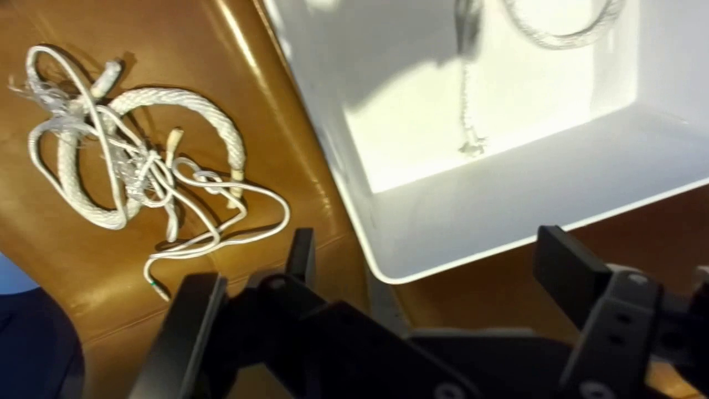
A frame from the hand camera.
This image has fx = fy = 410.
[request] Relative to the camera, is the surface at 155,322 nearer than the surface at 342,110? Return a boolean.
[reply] false
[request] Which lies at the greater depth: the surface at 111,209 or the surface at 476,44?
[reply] The surface at 111,209 is further away.
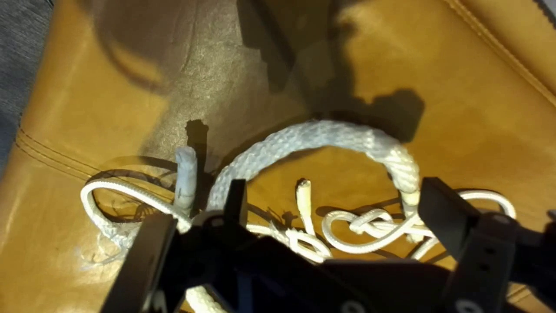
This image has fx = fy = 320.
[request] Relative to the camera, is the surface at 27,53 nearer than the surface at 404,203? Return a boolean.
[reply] false
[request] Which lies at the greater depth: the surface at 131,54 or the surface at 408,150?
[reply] The surface at 408,150 is further away.
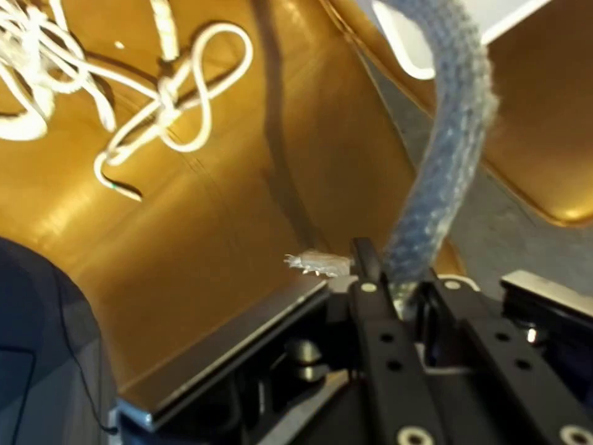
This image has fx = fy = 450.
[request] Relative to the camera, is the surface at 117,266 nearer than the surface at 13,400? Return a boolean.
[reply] true
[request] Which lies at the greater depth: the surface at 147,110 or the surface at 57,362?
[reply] The surface at 57,362 is further away.
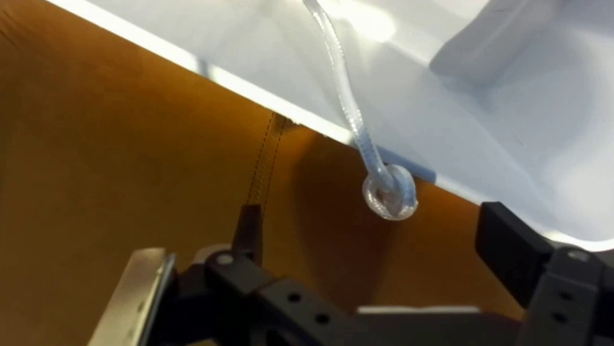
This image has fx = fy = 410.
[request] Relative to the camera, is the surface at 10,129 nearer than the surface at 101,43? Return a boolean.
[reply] true
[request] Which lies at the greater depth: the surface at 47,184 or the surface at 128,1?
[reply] The surface at 47,184 is further away.
